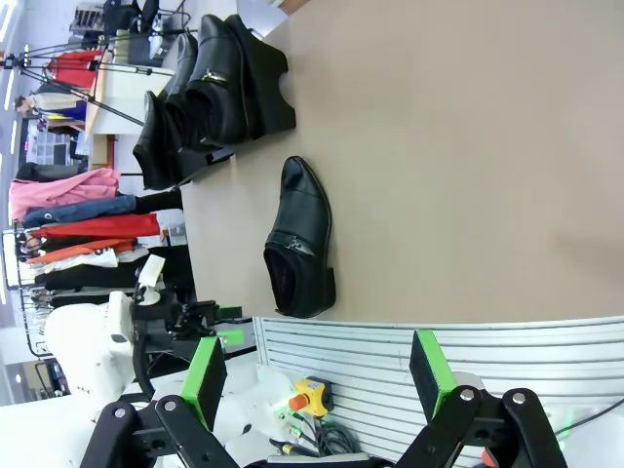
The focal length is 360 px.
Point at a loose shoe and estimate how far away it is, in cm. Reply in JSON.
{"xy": [300, 243], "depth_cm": 55.2}
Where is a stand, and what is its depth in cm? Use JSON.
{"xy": [276, 88], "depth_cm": 60.7}
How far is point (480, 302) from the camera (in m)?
0.414
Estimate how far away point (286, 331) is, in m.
0.950
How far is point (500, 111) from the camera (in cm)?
36.5
